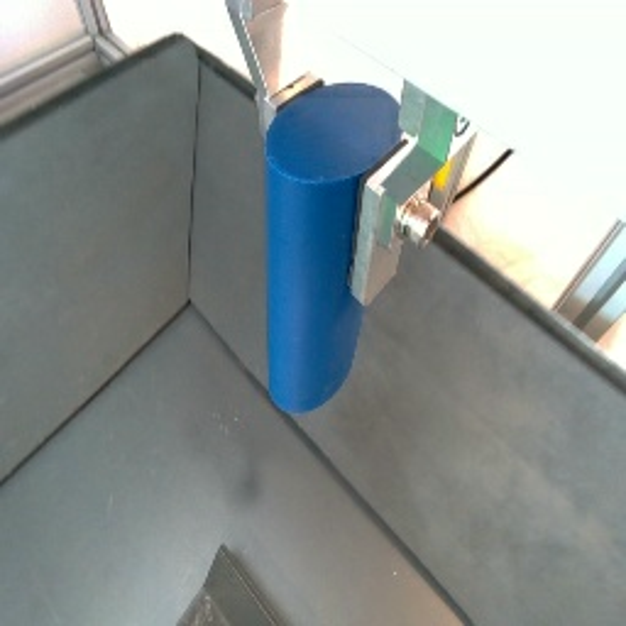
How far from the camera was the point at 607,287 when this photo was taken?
335 millimetres

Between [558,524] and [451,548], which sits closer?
[558,524]

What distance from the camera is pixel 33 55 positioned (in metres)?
0.76

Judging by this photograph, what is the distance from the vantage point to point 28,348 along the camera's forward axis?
1.292ft

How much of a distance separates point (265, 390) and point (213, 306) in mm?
101

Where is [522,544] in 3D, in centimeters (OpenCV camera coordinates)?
(18.9, 15.0, 33.1)

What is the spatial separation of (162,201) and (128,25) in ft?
1.77

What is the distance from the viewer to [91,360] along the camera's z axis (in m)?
0.43

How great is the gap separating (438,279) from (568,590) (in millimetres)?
223

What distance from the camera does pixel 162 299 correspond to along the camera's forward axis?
1.554 feet

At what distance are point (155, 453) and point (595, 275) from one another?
1.476 ft

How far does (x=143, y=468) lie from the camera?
1.333ft

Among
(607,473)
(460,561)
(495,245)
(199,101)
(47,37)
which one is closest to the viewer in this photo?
(607,473)

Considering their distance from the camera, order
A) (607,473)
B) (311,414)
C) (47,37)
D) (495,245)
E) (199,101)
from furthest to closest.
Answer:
(47,37) > (199,101) > (495,245) > (311,414) > (607,473)

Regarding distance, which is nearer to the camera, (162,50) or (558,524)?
(558,524)

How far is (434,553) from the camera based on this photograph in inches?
14.27

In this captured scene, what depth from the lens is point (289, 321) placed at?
0.509 ft

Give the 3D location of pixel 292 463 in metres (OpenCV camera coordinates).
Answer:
(-0.015, 0.120, 0.416)

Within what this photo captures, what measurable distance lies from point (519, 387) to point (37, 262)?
47.7 cm

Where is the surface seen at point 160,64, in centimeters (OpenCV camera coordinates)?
(-17.3, -22.4, 45.1)

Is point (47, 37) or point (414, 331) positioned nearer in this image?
point (414, 331)

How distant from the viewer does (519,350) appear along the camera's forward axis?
33.0cm

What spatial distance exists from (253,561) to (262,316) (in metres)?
0.19
